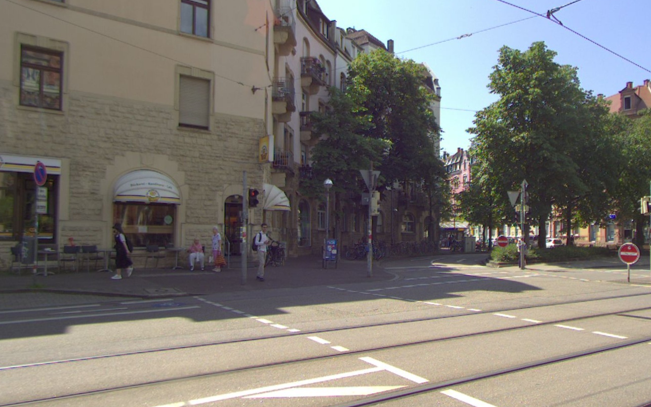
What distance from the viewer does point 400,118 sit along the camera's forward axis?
3600 cm

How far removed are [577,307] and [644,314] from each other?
3.85ft

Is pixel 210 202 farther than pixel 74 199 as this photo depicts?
Yes

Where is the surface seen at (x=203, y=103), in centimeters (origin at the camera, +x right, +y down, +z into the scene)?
(-477, -376, 2010)

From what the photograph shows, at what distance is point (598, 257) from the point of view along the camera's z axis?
96.9ft

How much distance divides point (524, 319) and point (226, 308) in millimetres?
5661

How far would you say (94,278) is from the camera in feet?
47.4

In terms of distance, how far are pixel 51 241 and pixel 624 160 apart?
1282 inches

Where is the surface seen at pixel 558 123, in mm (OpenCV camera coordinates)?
(13997, -4643, 29330)

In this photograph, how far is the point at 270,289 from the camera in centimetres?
1360

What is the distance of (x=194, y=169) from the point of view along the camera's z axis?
64.2 feet

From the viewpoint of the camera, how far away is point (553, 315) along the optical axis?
28.5 ft

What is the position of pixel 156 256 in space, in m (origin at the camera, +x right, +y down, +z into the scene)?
(-6.17, 1.89, 18.65)

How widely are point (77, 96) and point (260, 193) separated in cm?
746

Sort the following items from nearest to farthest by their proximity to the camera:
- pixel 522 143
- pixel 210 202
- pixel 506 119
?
1. pixel 210 202
2. pixel 506 119
3. pixel 522 143

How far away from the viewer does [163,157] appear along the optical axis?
1893 centimetres

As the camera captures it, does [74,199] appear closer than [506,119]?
Yes

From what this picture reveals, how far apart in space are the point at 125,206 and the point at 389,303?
1644cm

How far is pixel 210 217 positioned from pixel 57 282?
6892 millimetres

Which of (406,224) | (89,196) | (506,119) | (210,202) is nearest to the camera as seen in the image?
(89,196)

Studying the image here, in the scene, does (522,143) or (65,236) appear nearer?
(65,236)

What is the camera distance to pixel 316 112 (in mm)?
26187

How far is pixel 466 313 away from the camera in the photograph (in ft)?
29.3
